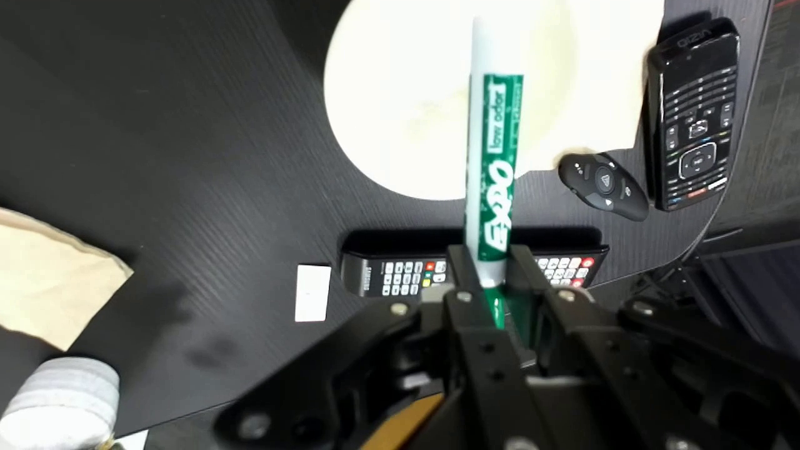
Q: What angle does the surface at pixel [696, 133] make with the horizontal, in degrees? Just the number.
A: 2
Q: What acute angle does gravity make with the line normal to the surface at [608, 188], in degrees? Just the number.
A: 38
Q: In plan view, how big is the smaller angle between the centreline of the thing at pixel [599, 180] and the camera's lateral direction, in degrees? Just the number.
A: 28
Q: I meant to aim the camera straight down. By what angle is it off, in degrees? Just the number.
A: 41
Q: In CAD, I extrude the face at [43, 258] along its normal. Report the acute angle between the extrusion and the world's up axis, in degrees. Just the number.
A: 1
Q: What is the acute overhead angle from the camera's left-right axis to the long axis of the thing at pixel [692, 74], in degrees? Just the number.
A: 68
